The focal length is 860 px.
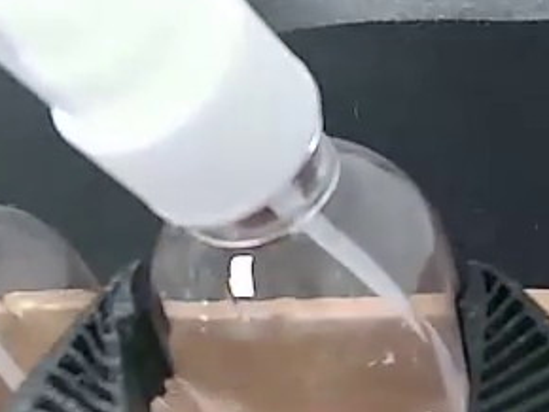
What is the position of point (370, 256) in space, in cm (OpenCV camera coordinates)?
(1.3, 0.7, 11.3)

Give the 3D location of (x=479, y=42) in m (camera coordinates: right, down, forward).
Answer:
(0.074, -0.059, 0.302)

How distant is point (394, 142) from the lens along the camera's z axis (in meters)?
0.279

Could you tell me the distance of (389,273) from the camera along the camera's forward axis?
0.372 ft

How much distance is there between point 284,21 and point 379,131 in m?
0.166

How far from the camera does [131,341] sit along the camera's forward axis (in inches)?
4.65

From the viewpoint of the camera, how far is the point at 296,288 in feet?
0.370

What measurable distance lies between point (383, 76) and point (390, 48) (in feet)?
0.055

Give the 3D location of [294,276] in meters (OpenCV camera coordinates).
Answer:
(0.003, 0.009, 0.112)

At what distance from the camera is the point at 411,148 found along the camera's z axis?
274 mm

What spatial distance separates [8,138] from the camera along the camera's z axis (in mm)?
356

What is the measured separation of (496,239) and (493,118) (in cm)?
5.2

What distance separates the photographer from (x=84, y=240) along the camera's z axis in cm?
29.4

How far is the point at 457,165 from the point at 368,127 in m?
0.040

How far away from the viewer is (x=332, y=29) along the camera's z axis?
13.30 inches

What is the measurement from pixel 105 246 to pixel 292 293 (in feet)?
0.605

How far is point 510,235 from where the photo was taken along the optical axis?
235mm
